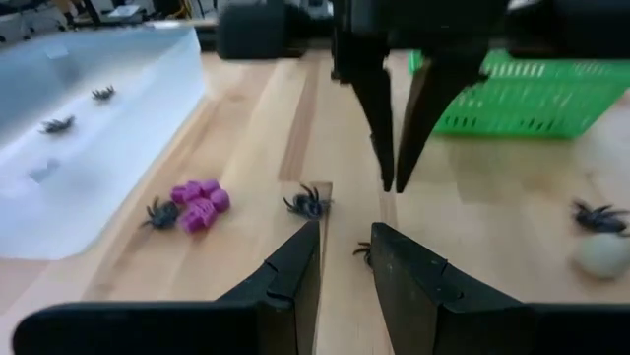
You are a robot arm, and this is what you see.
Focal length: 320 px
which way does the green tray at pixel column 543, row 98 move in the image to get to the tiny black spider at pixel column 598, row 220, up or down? down
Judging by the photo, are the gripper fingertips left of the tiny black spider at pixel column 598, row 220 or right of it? left
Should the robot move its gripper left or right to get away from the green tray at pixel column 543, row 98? left
